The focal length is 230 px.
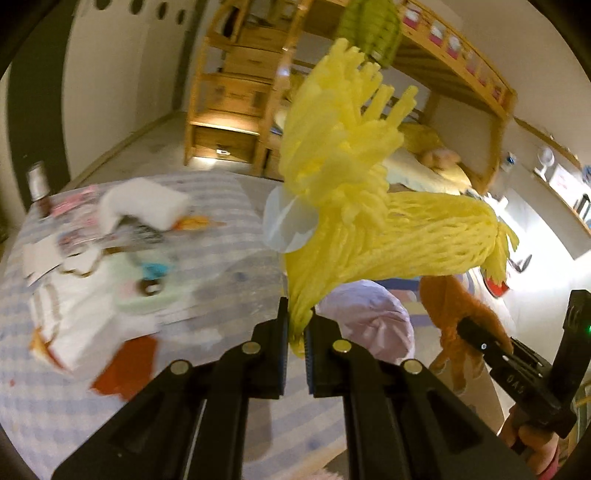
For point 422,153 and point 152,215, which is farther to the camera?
point 422,153

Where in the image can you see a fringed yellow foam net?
[369, 222]

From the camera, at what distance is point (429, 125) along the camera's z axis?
2.21 metres

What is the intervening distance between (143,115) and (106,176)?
0.79 m

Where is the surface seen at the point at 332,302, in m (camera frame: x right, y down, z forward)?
(0.100, 0.137, 0.578)

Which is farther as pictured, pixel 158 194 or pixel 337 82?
pixel 158 194

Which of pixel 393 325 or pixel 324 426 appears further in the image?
pixel 393 325

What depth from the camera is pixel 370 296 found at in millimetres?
556

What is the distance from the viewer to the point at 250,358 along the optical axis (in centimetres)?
6.9

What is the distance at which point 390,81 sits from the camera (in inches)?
77.54

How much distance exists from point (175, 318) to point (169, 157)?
4.754 feet

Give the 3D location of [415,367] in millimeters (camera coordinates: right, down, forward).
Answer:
(41, 40, 61)

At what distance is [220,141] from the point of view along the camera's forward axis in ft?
4.17

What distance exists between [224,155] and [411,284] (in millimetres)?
1343

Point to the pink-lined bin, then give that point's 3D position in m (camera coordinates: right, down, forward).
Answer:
[369, 321], at (0.203, 0.194, 0.568)

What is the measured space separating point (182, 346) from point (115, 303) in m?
0.08

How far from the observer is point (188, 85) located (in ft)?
6.10

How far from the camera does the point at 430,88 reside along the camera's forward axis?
1942mm

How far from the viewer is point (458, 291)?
6.97 inches
